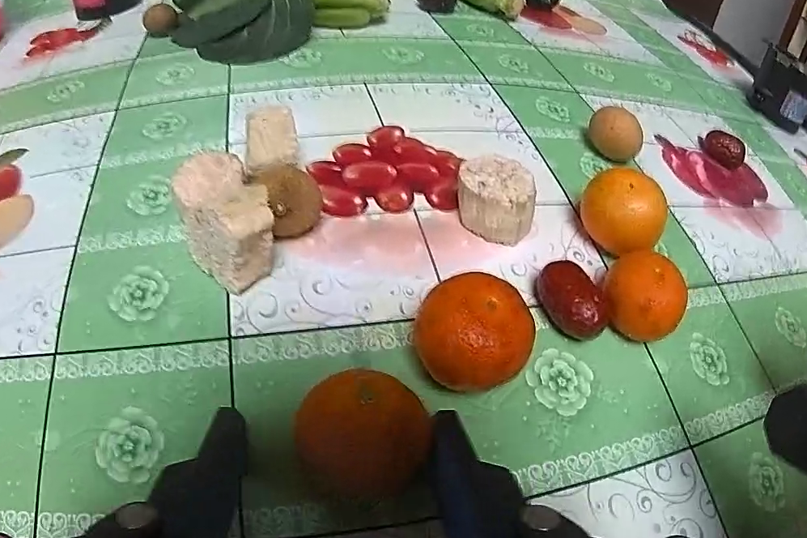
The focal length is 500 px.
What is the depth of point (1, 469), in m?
0.116
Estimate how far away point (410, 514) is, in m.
0.116
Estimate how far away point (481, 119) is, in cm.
21.8
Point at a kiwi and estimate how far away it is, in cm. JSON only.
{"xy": [290, 201], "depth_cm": 15.7}
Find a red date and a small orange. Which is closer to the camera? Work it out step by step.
Red date: at (571, 300), depth ≈ 14.2 cm
Small orange: at (360, 431), depth ≈ 10.5 cm
Compare the depths: 10.5 < 14.2
Closer to the camera: small orange
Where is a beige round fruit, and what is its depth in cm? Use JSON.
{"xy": [613, 131], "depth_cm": 19.2}
